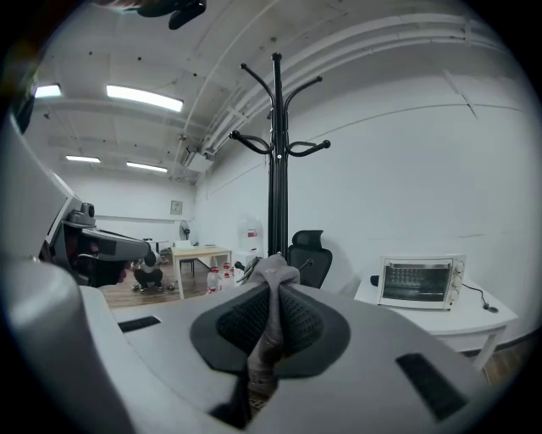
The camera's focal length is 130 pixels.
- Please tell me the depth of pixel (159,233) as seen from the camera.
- Maybe 384.6 centimeters.
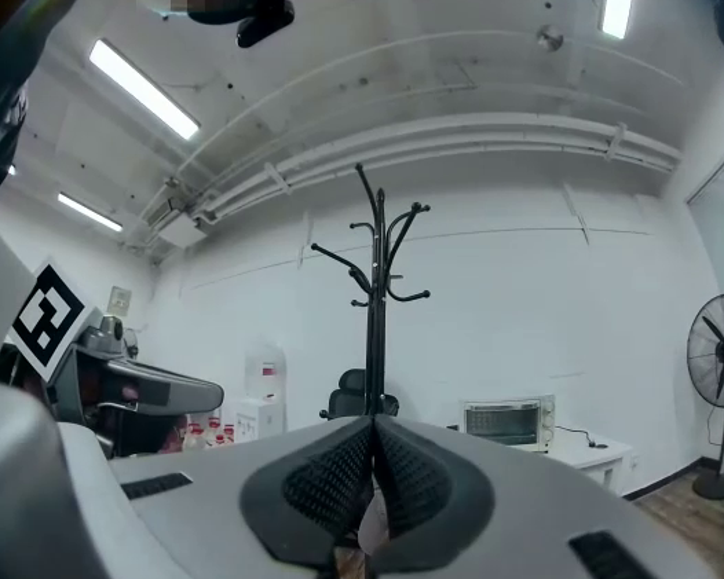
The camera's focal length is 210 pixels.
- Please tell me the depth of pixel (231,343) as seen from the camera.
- Maybe 211.5 centimeters.
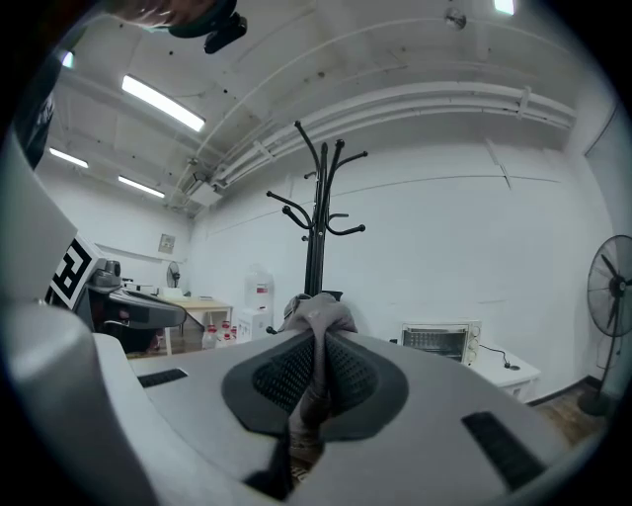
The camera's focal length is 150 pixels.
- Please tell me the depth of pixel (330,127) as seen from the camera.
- Maybe 130.9 centimeters.
